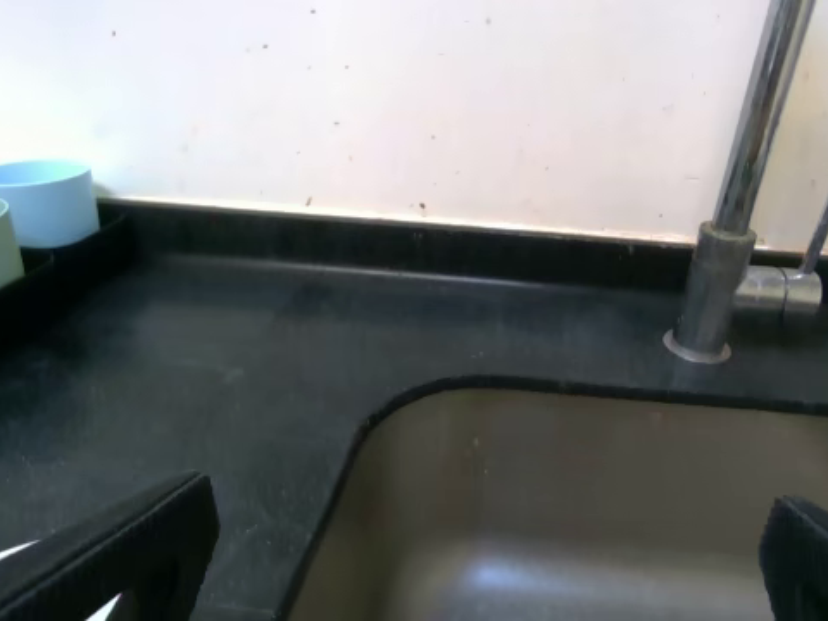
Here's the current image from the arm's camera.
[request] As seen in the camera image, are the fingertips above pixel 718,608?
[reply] Yes.
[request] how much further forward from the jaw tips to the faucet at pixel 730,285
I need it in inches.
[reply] 11.0 inches forward.
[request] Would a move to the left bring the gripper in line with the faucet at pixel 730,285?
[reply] no
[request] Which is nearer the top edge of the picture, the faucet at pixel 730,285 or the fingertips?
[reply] The faucet at pixel 730,285.
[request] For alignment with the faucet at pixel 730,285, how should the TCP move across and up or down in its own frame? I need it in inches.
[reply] 6.2 inches right and 3.4 inches down.
